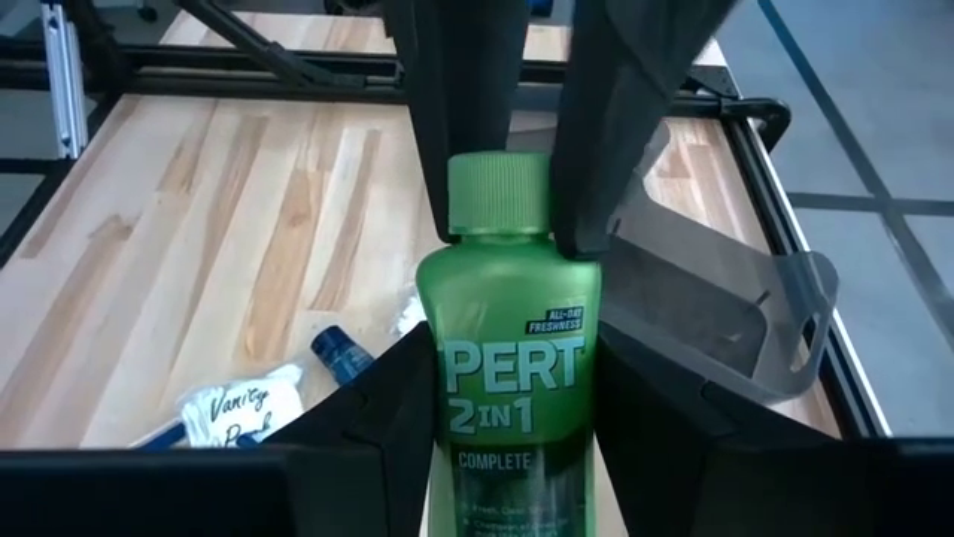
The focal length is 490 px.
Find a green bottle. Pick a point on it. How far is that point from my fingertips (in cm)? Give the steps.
Where the fingertips would meet: pixel (521, 349), depth ≈ 10.9 cm
Green bottle: pixel (509, 297), depth ≈ 8.8 cm
Ahead = object depth - fingertip depth = 8.8 - 10.9 = -2.1 cm
Right of the fingertips ≈ -0.4 cm
Down from the fingertips ≈ -1.3 cm
Total distance = √(ahead² + right² + down²) = √((-2.1)² + (-0.4)² + (-1.3)²) = 2.5 cm
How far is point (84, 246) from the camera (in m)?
0.45
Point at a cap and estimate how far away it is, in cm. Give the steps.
Pixel: (498, 181)
Edge pixels: (449, 193), (547, 193)
Span in pixels = 547 - 449 = 98 px
Physical span ≈ 1.9 cm
Depth = focal length × physical span / span in pixels = 490 × 1.9 / 98 = 9.5 cm
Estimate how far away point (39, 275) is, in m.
0.43
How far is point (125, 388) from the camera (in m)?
0.38
